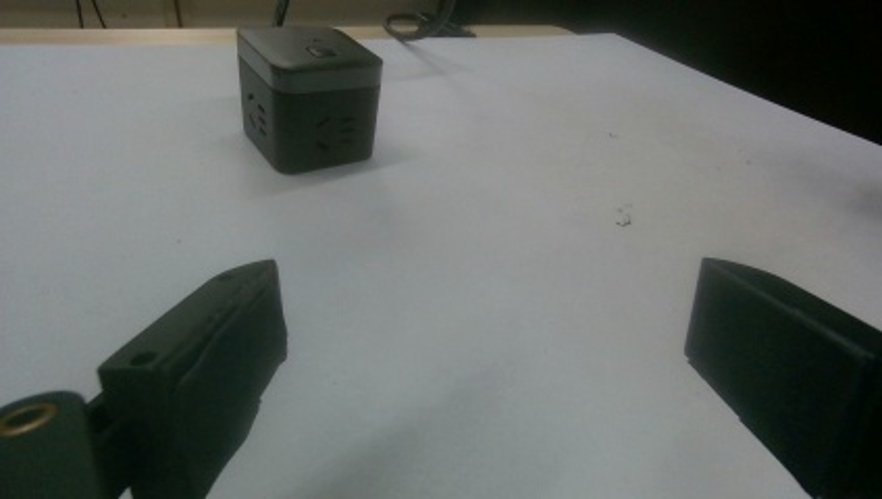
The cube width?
About 7.2 centimetres
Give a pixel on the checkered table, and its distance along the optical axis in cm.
This photo doesn't show any checkered table.
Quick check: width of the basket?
I can't see the basket here.
